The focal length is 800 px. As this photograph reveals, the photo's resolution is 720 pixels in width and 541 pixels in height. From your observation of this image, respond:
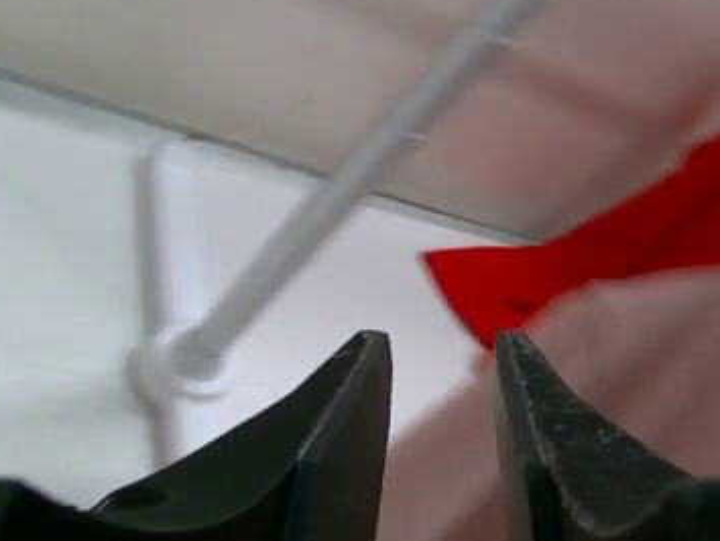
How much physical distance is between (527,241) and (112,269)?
1.616 feet

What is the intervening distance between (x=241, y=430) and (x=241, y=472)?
0.02 m

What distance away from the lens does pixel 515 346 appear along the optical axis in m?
0.13

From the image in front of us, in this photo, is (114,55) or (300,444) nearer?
(300,444)

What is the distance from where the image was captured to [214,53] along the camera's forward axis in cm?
63.4

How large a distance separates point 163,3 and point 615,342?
0.47 meters

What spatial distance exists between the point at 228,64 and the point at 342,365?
22.08 inches

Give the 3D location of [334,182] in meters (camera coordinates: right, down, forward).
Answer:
(-0.012, -0.044, 0.404)

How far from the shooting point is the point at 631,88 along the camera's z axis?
0.74 metres

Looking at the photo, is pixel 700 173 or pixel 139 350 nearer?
pixel 139 350

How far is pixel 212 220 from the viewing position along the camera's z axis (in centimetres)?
63.4

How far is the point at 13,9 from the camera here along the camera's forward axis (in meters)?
0.58

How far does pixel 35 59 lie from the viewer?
2.014ft

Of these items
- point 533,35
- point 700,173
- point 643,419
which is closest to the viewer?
point 643,419

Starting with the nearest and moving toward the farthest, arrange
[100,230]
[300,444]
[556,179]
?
[300,444]
[100,230]
[556,179]

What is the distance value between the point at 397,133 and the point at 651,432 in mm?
195

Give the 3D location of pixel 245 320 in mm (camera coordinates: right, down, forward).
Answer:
(-66, 29, 481)

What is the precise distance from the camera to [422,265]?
73.7 centimetres

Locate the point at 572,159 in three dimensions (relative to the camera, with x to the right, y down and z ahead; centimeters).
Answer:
(22.2, -11.6, 80.8)

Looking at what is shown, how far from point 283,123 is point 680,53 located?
37.3 centimetres

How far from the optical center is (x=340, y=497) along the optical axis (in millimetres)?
94

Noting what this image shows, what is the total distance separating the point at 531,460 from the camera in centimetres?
8.3

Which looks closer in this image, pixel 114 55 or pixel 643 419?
pixel 643 419
